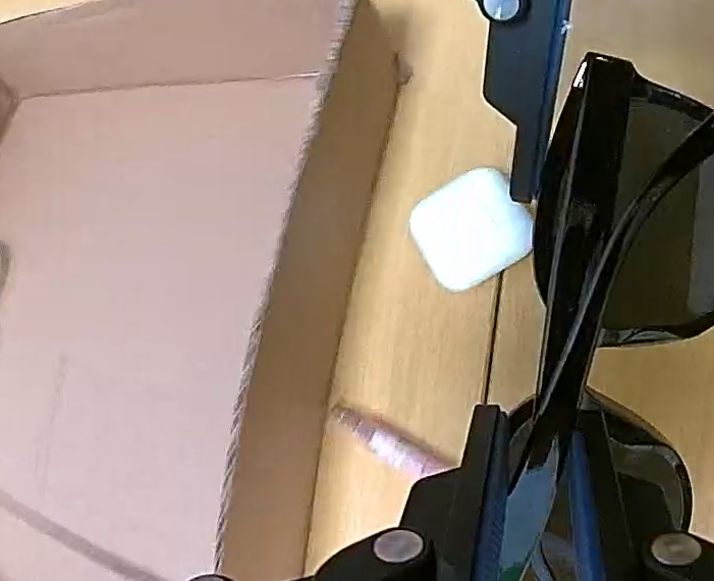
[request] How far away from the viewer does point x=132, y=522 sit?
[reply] Somewhere near 10.6 inches.
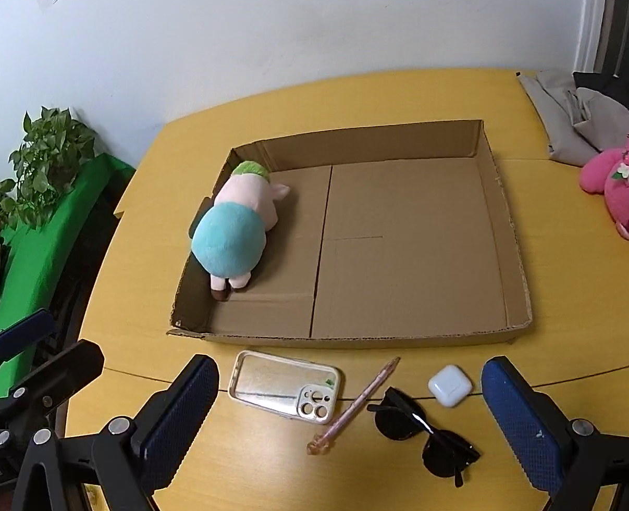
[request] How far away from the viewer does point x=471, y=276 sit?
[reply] Somewhere near 15.6 inches.
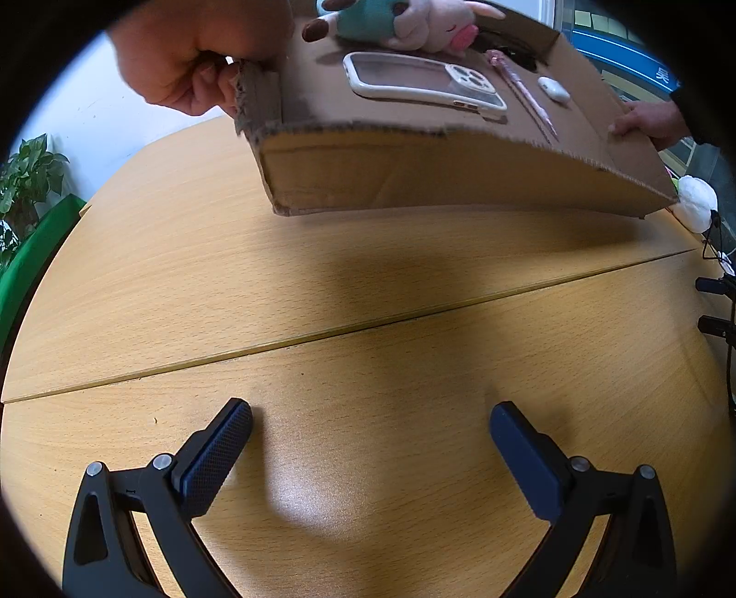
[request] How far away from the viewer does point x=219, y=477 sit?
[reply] Somewhere near 3.0 inches.
